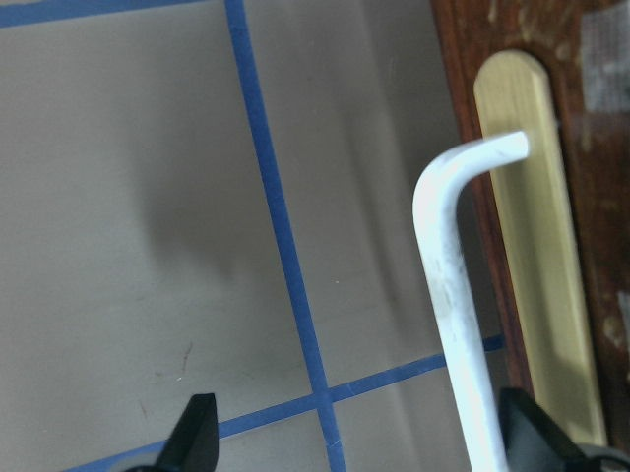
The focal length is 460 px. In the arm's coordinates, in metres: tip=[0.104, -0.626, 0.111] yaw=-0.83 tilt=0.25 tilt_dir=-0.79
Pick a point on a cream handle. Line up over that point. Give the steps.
Cream handle: pixel (448, 276)
Going straight down, the gripper lands at: (293, 316)
Offset right in the picture ≈ 0.028 m
Offset up in the picture ≈ 0.044 m
Picture right, in the arm's axes = (cos(yaw), sin(yaw)) = (cos(-0.83), sin(-0.83)) = (0.675, -0.738)
Picture up, in the arm's axes = (-sin(yaw), cos(yaw)) = (0.738, 0.675)
Move = offset right * picture right + offset up * picture up = 0.028 * (0.675, -0.738) + 0.044 * (0.738, 0.675) = (0.051, 0.009) m
New position = tip + move = (0.104, -0.626) + (0.051, 0.009) = (0.155, -0.617) m
Distance to move = sqrt(0.051^2 + 0.009^2) = 0.052 m
Lined up before moving (within 0.02 m)? 0.052 >= 0.02, so no
